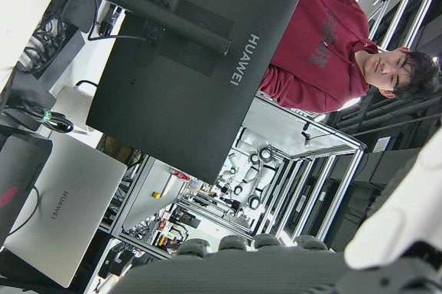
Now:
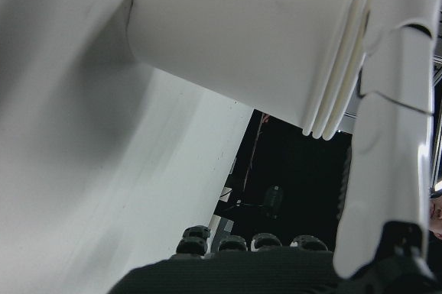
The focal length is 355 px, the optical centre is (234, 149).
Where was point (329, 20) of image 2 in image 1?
out of view
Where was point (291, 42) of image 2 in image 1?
out of view
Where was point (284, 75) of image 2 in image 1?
out of view
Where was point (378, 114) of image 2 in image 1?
moved
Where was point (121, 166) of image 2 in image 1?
out of view
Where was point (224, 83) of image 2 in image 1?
out of view
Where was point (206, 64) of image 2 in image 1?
out of view
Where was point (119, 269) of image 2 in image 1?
out of view
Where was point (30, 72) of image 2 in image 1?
out of view
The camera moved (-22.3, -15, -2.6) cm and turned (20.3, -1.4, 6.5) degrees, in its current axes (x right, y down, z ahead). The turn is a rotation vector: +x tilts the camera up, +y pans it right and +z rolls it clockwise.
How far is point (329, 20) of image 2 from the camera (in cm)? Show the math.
In image 1: out of view, so can't triangulate
Depth ≈ 15.4 cm
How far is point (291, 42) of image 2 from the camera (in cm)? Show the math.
In image 1: out of view, so can't triangulate
Depth ≈ 15.9 cm
